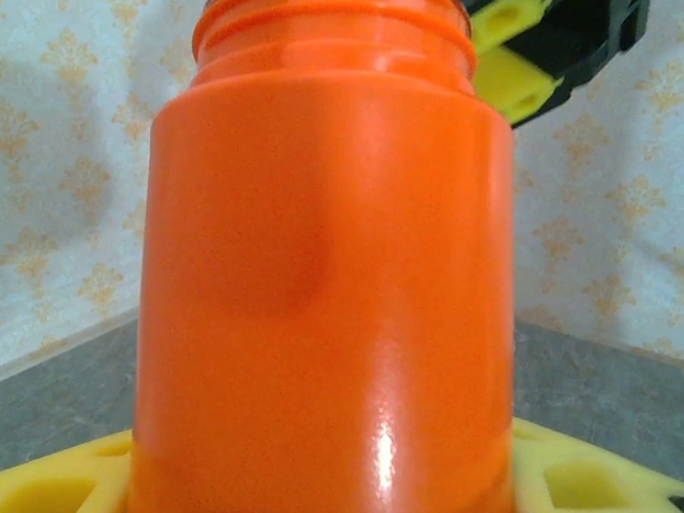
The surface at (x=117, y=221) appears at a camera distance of 573mm.
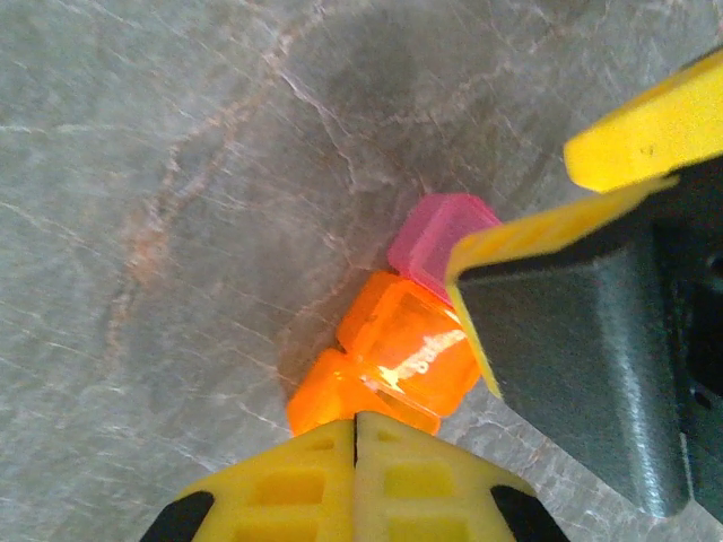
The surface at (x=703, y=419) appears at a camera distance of 66mm.
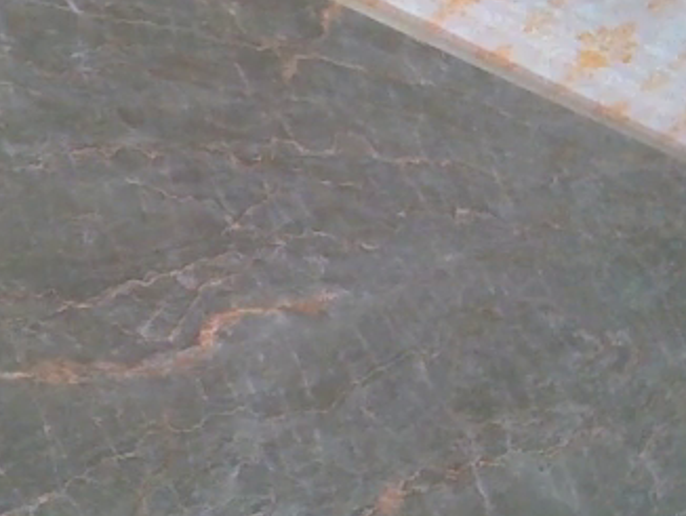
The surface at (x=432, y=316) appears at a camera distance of 468mm.
